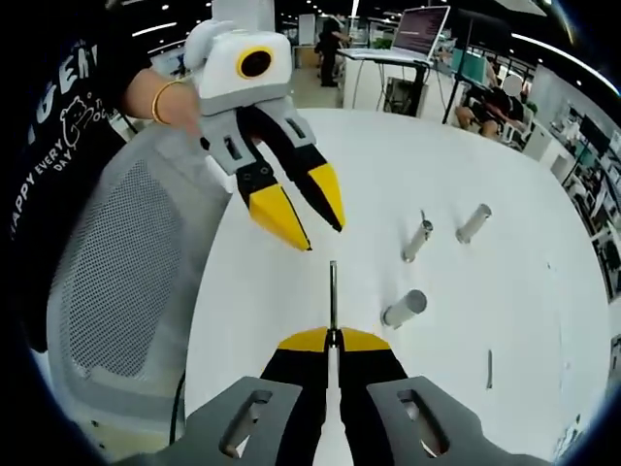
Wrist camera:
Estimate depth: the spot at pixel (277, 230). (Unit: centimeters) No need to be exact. Around 12 centimeters.
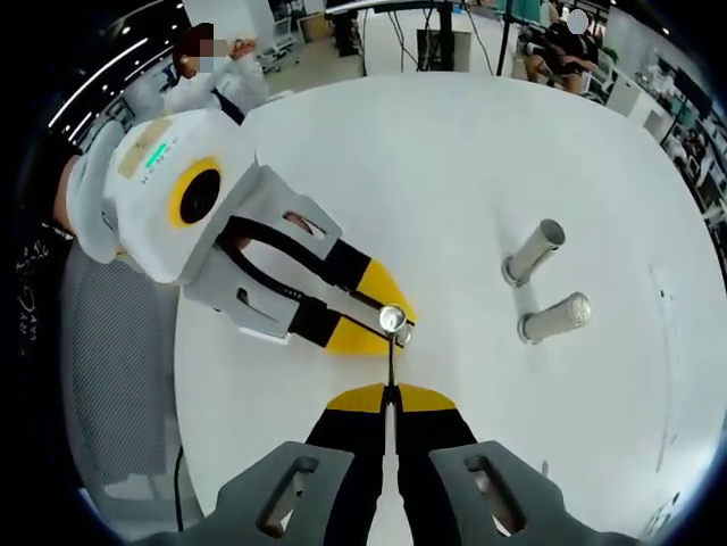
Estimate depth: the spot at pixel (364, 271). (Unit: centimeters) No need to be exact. Around 13 centimeters.
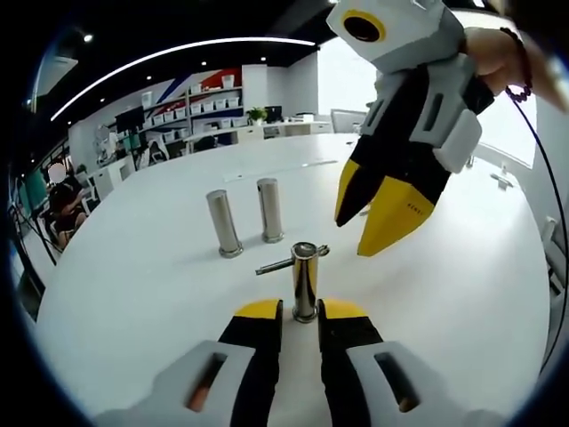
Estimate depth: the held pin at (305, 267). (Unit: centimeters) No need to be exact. Around 9 centimeters.
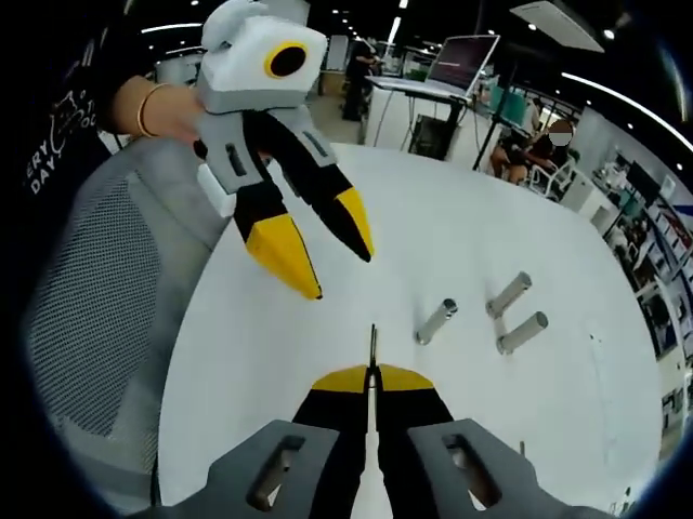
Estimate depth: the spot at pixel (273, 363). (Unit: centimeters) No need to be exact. Around 17 centimeters.
